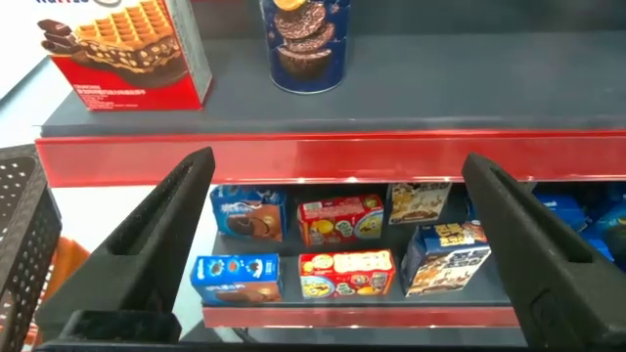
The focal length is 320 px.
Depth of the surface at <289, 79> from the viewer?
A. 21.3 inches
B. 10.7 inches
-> B
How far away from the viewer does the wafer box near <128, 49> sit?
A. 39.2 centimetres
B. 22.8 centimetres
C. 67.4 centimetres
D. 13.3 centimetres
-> B
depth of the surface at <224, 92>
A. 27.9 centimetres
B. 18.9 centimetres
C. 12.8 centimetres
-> A
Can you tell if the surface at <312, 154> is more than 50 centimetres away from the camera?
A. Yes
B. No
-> B
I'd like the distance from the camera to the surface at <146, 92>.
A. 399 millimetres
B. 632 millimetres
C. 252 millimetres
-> C
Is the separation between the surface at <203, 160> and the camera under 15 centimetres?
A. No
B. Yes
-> B
